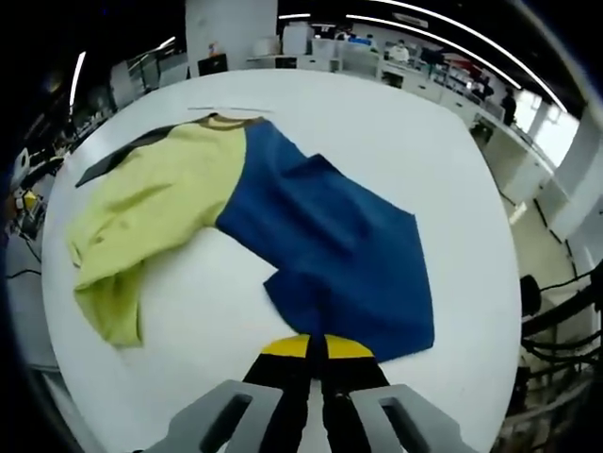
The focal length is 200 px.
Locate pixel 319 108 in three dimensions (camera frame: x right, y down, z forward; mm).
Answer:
(15, -260, 326)

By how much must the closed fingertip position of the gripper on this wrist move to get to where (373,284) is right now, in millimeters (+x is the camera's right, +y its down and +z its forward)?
(32, -25, 7)

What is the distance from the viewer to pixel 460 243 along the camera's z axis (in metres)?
0.153

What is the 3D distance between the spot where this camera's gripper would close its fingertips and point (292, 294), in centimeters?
3.2

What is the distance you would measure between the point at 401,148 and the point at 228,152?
9.36 inches

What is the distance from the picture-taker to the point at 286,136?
25.5 cm

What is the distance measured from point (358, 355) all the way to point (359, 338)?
39 millimetres

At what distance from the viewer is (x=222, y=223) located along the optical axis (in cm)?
16.1

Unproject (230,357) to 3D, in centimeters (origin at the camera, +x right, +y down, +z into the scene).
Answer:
(-5.4, 7.6, 10.8)

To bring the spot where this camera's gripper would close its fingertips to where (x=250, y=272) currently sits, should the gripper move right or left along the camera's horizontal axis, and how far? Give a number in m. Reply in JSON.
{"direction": "left", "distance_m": 0.056}

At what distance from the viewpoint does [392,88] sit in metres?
0.554

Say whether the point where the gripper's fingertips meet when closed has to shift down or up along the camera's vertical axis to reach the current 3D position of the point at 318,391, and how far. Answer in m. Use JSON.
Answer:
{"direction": "down", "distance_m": 0.038}

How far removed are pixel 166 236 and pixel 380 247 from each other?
18.7 centimetres

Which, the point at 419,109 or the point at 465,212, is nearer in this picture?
the point at 465,212

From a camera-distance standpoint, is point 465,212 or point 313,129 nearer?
point 465,212

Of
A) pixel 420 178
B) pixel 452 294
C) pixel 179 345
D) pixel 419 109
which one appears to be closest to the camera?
pixel 179 345

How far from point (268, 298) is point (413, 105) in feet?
2.062

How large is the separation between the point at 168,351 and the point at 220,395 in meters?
0.099

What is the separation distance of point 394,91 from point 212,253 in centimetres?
76.7

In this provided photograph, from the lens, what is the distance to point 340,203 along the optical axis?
17.2cm

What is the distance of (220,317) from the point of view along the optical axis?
0.400ft

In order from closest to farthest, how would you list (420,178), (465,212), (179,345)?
(179,345) → (465,212) → (420,178)

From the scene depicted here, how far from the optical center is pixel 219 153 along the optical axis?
0.207 meters

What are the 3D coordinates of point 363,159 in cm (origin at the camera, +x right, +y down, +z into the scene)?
(6.2, -10.0, 22.5)

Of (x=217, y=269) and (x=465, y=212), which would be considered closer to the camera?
(x=217, y=269)

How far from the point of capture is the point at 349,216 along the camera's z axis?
16.5cm

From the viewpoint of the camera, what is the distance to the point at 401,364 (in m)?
0.107
